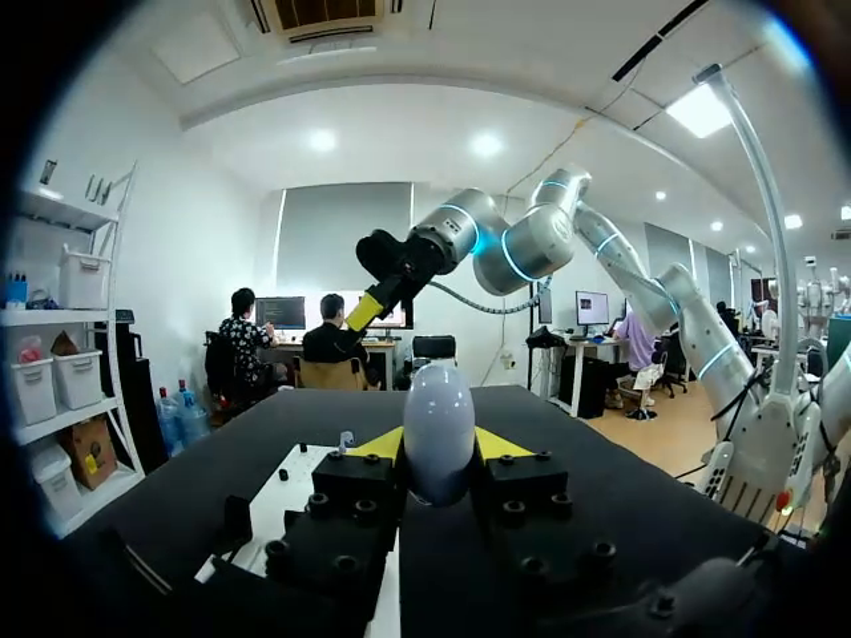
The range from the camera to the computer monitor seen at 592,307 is two hundred fifty-seven centimetres.
